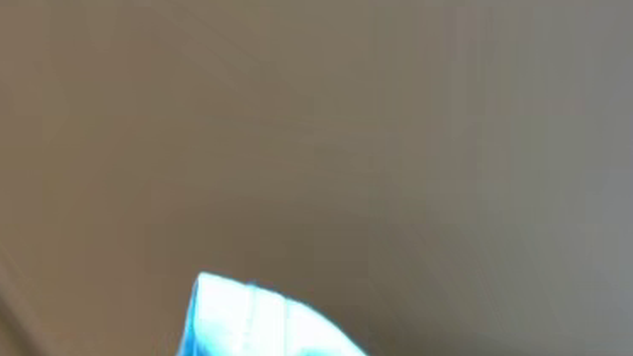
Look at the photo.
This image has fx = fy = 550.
Judge whether the spot at column 53, row 228 lies more than 9 inches away from the camera. Write 1 for yes and 0 for no.
1

How far is the spot at column 559, row 190 from me, looking through this camera? (Unit: inches)
13

Does the spot at column 158, row 241 appear closer to the camera than the spot at column 598, row 17 in this picture? Write 1 for yes and 0 for no.
0

Estimate the camera's range to the spot at column 537, row 148. (Unit: inches)
13

